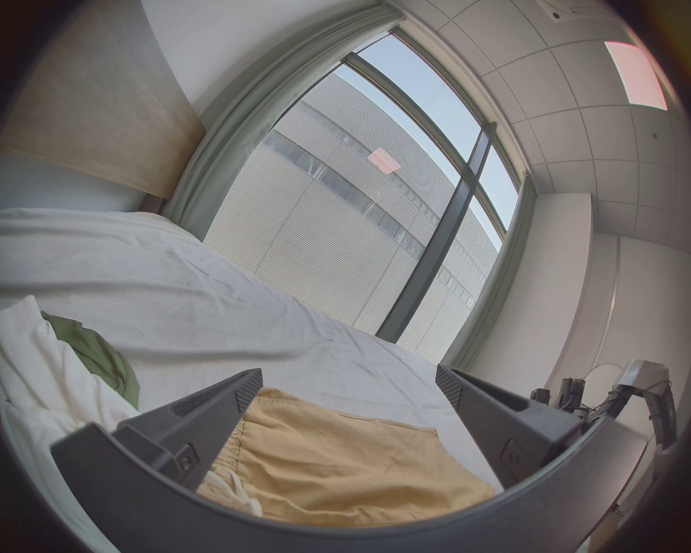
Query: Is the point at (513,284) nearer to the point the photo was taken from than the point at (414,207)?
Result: no
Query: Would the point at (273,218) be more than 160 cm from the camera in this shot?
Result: no
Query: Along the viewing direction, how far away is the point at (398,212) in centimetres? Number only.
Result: 130
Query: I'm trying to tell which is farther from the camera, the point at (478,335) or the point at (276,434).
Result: point at (478,335)
